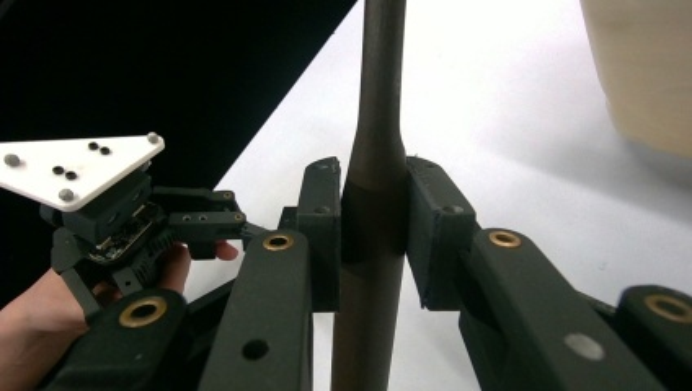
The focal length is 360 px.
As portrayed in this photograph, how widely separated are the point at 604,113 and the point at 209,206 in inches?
9.78

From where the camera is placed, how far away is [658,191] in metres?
0.160

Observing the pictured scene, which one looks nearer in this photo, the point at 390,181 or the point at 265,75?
the point at 390,181

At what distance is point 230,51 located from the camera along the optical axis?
40.81 inches

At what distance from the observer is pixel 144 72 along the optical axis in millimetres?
941

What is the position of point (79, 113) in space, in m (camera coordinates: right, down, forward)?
(-0.678, -0.209, 0.896)

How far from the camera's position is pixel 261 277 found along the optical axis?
0.064 m

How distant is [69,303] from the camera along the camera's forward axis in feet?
0.711

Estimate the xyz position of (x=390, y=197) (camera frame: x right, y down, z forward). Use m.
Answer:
(0.012, 0.001, 0.092)

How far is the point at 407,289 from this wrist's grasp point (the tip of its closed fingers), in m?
0.122

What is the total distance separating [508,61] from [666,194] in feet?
0.462

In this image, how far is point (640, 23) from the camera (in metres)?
0.110

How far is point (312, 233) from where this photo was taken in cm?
7.9

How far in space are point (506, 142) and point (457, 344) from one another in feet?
0.414

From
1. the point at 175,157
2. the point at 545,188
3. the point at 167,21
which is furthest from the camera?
the point at 175,157

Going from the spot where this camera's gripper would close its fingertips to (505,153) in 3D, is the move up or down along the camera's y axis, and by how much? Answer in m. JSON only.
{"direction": "up", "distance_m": 0.032}

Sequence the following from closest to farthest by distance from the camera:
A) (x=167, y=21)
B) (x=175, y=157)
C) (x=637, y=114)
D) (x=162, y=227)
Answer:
(x=637, y=114) → (x=162, y=227) → (x=167, y=21) → (x=175, y=157)

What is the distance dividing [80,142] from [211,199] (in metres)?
0.082

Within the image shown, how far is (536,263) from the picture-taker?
67mm

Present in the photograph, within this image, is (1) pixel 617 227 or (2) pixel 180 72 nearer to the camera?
(1) pixel 617 227

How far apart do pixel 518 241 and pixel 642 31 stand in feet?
0.307

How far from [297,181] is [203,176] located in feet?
2.901

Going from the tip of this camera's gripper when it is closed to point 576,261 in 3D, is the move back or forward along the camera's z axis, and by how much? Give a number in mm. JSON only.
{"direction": "forward", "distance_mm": 55}

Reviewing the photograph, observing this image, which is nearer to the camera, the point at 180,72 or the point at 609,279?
the point at 609,279

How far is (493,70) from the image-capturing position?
0.856 ft

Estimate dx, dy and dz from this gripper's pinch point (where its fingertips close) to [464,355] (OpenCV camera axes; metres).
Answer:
(0.051, 0.075, 0.067)

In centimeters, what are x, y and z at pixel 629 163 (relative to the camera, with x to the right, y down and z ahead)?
(14.0, -1.5, 17.3)
